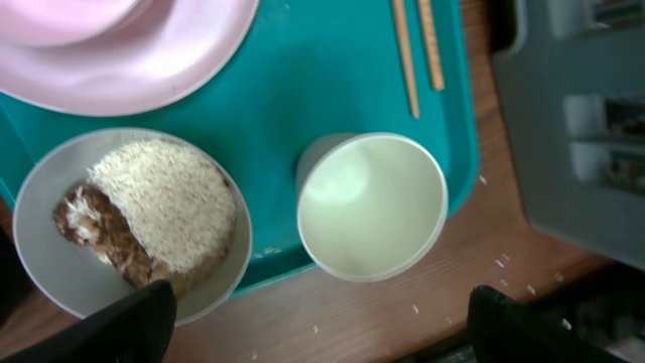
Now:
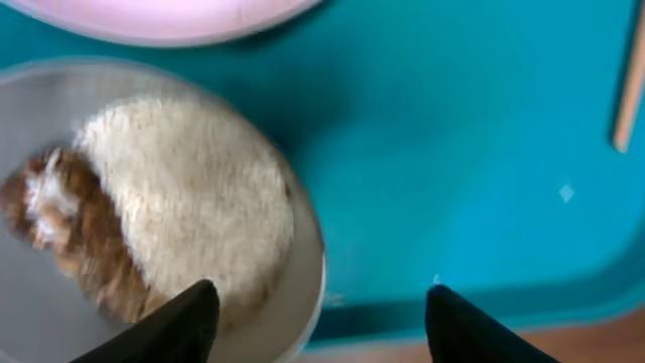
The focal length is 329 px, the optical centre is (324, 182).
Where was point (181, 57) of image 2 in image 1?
[144, 120]
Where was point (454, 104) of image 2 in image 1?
[315, 115]
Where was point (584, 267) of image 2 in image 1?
hidden
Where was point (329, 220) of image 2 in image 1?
[258, 201]
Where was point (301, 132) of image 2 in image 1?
[227, 150]
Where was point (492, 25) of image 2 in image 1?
[324, 66]
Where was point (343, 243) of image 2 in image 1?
[272, 215]
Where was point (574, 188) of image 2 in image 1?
hidden
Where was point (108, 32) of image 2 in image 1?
[101, 116]
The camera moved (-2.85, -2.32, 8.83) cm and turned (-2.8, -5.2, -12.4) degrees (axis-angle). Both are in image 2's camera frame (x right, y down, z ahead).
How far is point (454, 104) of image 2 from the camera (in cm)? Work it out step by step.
Match in image 1: (315, 115)
Lens distortion: small
Corrected for the turn = (315, 115) rotated by (2.8, 5.2, 12.4) degrees = (361, 101)
Shift in x = 361 - 454 = -93 px
Pixels from centre = 361 - 324 = 37 px
Depth = (focal length * move right - pixels from centre * move ahead) / shift = (329 * (-2.85) - 37 * 8.83) / (-93) = (-937.65 - 326.71) / (-93) = -1264.36 / (-93) = 13.6 cm
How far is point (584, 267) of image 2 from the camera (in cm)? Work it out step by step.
Match in image 1: hidden, so can't triangulate
Depth ≈ 16.8 cm
